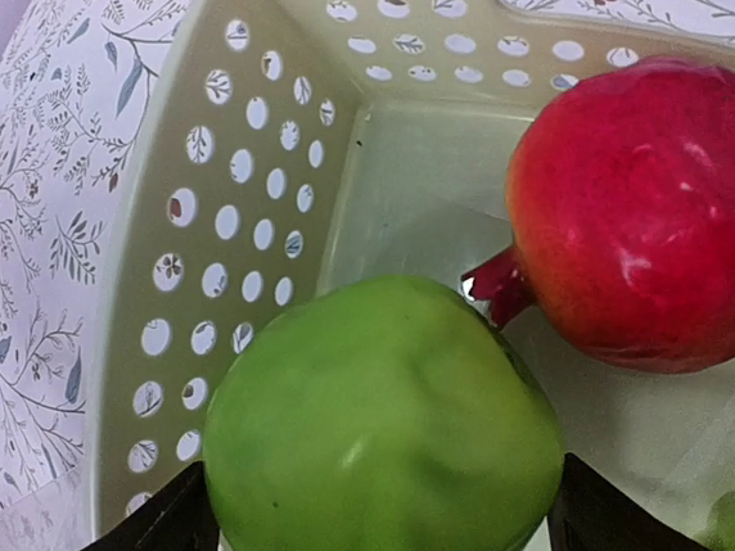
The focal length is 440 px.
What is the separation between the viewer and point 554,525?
3.43 inches

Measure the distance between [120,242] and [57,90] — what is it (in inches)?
11.38

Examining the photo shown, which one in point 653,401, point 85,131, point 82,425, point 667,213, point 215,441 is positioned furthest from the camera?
point 85,131

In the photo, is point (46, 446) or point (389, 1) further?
point (46, 446)

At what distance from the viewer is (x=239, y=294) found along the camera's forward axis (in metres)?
0.115

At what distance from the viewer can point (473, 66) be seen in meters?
0.115

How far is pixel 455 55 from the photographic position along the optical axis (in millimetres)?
112

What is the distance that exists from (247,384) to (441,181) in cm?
9.6

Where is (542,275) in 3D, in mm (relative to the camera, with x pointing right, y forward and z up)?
(33, 79, 0)

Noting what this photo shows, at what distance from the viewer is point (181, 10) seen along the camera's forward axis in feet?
0.689

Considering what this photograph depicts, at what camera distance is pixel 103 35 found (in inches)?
9.53

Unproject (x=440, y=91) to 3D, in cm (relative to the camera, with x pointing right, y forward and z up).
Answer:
(2.4, 13.7, 6.1)

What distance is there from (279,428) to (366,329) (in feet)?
0.076

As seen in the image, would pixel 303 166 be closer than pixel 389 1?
No

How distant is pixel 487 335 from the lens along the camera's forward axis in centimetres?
8.2

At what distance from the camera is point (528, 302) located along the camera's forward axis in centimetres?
9.7

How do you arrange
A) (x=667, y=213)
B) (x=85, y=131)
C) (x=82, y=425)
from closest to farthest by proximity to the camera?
(x=667, y=213) → (x=82, y=425) → (x=85, y=131)

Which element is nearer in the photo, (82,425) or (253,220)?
(253,220)

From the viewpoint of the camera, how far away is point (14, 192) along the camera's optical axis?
10.27 inches

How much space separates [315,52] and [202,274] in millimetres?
73

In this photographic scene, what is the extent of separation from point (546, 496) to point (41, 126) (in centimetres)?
37.2

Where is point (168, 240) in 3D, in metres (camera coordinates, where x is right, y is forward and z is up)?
(-0.044, 0.090, 0.007)

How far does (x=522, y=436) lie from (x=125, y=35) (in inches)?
12.15
